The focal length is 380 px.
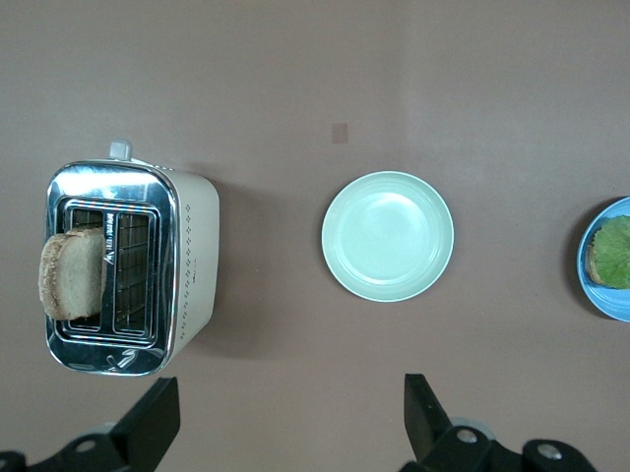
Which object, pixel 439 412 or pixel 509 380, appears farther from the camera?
pixel 509 380

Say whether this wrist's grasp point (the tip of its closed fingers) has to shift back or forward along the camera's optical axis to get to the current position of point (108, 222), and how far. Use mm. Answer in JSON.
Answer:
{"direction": "forward", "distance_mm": 258}

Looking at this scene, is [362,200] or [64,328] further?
[362,200]

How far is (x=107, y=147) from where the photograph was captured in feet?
1.961

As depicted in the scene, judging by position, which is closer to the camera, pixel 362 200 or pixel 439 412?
pixel 439 412

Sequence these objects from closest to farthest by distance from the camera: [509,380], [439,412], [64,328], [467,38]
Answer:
[439,412] < [64,328] < [467,38] < [509,380]

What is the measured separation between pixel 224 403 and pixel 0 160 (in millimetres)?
533

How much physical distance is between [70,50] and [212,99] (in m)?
0.231

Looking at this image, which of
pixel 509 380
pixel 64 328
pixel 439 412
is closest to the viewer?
pixel 439 412

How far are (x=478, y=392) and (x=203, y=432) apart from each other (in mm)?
466

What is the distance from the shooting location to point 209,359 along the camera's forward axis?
0.629 m

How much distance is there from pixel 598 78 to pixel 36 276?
936mm

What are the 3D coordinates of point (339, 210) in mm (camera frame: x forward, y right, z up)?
(584, 32, 45)

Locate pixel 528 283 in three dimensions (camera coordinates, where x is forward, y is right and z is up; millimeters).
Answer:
(603, 334, -69)

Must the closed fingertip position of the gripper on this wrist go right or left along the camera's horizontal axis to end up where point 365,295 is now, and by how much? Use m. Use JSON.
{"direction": "right", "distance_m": 0.084}

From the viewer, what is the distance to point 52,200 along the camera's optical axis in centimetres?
42.3

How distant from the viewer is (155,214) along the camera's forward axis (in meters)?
0.422

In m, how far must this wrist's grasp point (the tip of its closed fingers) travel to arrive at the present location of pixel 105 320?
0.362

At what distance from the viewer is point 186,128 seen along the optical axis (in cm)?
59.2

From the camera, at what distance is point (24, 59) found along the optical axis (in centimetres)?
58.6

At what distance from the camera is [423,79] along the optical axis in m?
0.576

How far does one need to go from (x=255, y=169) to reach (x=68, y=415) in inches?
20.76

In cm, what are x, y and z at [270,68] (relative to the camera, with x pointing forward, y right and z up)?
(57.9, -7.3, 26.2)

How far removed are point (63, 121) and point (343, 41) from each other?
453 mm

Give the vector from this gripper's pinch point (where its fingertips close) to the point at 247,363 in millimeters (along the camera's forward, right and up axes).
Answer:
(464, -106, -141)

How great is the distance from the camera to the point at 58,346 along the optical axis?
0.440 m

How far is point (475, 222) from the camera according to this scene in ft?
1.954
